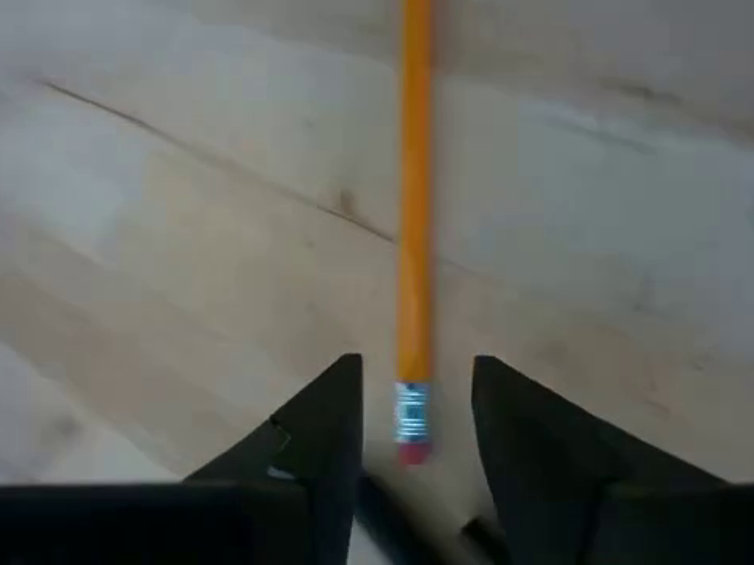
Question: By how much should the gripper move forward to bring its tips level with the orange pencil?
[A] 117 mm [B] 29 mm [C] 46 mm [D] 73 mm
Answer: [B] 29 mm

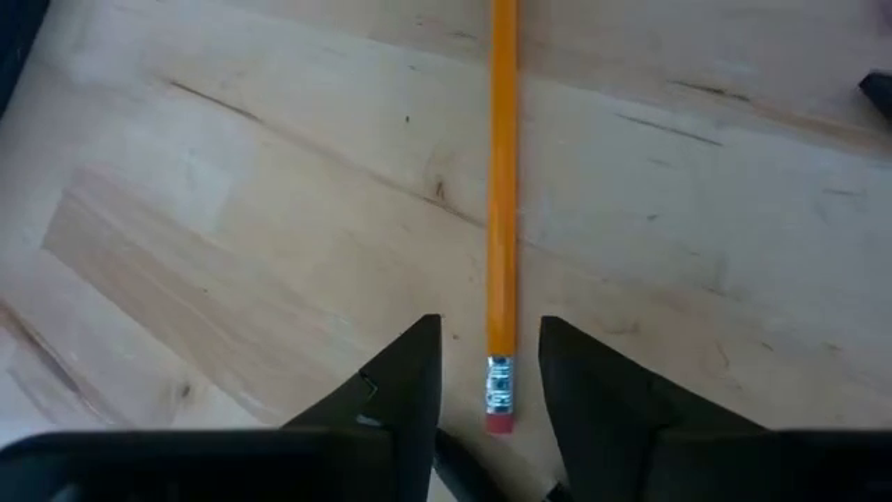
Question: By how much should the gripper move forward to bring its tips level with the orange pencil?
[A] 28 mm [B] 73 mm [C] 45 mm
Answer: [C] 45 mm

